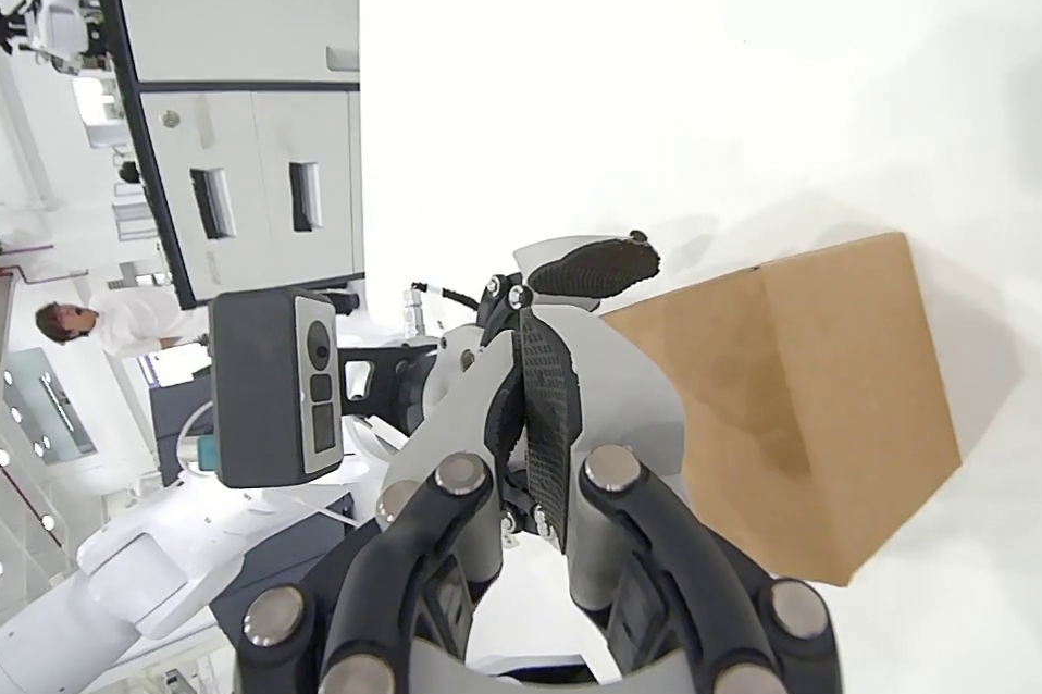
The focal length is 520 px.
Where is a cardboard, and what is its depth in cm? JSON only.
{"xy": [802, 368], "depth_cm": 12.8}
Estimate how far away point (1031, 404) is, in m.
0.143
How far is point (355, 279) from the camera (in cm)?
100.7
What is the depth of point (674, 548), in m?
0.073
